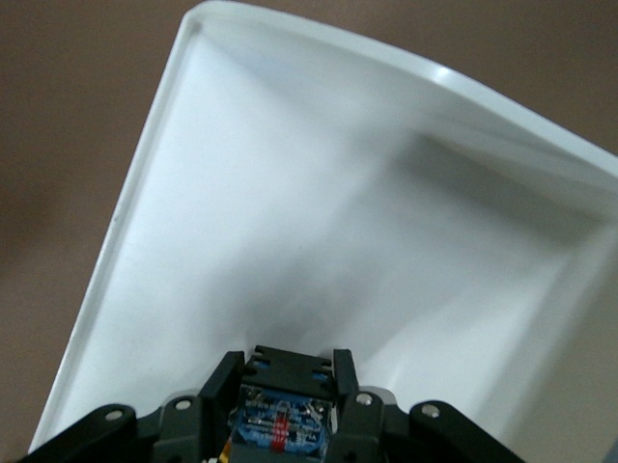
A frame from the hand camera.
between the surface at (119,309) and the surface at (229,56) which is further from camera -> surface at (119,309)
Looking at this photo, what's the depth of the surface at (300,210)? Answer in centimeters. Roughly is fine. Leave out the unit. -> 16
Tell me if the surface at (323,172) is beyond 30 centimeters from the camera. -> Nope
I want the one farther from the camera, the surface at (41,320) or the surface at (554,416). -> surface at (41,320)
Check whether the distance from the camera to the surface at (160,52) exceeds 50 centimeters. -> Nope
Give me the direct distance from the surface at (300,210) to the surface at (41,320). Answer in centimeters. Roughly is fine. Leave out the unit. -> 35
